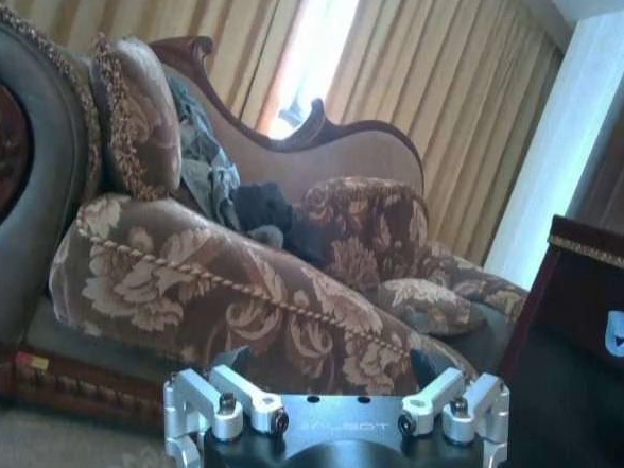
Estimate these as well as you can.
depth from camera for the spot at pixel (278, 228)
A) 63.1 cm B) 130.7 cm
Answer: B
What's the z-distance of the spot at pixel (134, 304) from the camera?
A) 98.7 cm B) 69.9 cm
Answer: B
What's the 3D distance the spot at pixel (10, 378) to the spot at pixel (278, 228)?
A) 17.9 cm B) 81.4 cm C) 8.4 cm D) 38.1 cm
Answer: B
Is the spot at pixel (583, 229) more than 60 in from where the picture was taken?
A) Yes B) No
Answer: B
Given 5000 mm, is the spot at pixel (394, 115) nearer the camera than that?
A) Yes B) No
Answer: A
